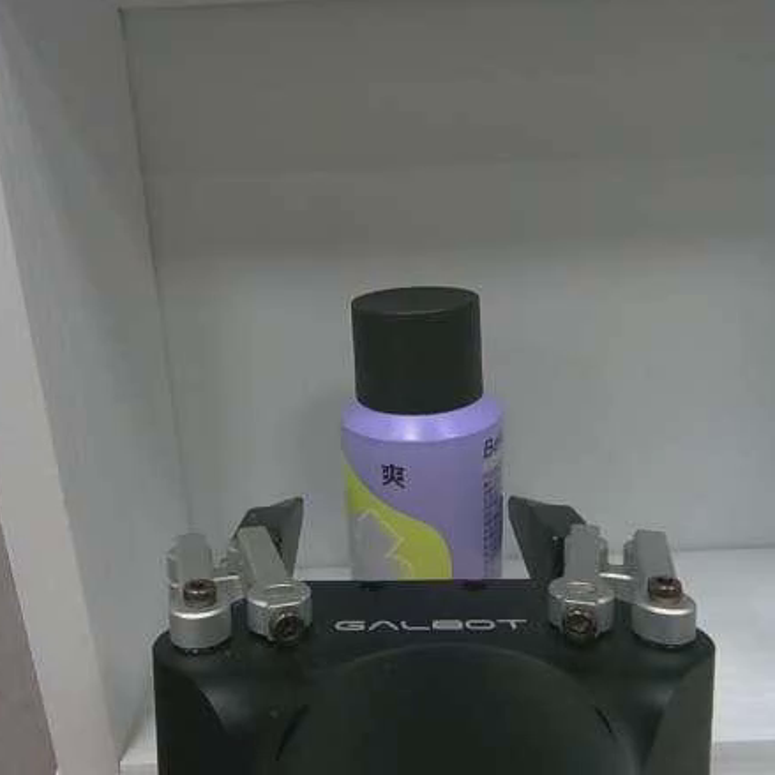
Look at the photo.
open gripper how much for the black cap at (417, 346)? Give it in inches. 1.2 inches.
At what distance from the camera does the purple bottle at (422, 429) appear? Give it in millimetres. 173 millimetres.
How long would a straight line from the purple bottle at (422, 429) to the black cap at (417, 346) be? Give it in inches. 0.8 inches.
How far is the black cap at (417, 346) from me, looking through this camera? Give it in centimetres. 17.0 centimetres.
